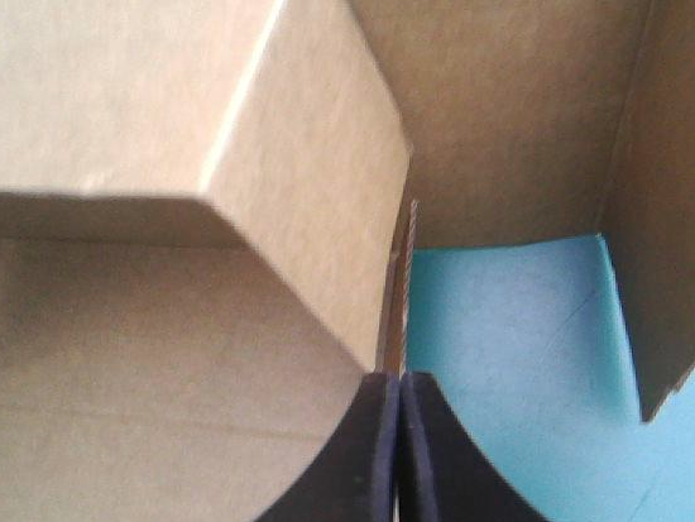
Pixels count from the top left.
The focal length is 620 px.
Query: how far to strafe and how far to raise or lower to aim at the cut brown cardboard box @ (588, 100)
(A) left: 7.3 cm and down: 4.4 cm (B) right: 7.3 cm and up: 4.4 cm (C) left: 7.3 cm and up: 4.4 cm (D) right: 7.3 cm and down: 4.4 cm
Result: B
Query: After a 8 cm push forward along its pointing axis, is the end effector still shy of the cut brown cardboard box @ (588, 100)?
(A) No (B) Yes
Result: B
